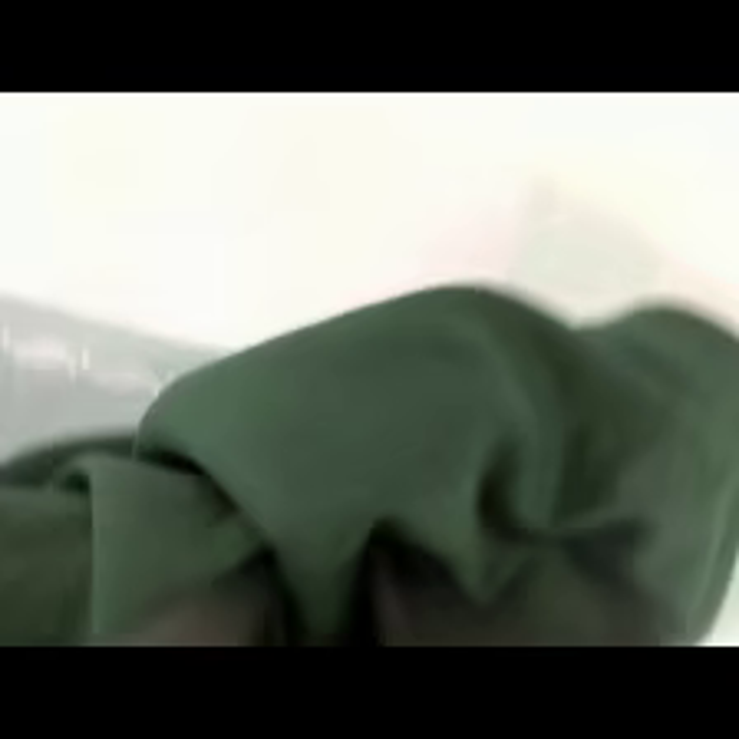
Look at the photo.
[INFO] the point at (70,430) distance to camera: 12 inches
[INFO] the point at (169,272) distance to camera: 10 inches
[INFO] the point at (291,196) distance to camera: 9 inches
[INFO] the point at (80,153) distance to camera: 10 inches
[INFO] the point at (173,133) distance to camera: 10 inches
